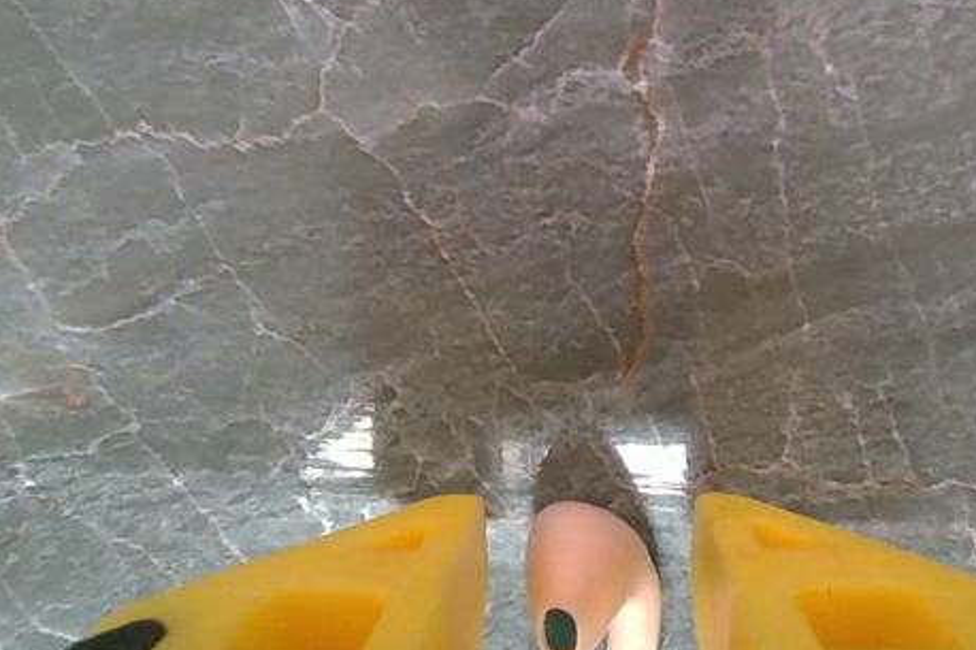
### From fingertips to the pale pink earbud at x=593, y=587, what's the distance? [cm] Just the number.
0.6

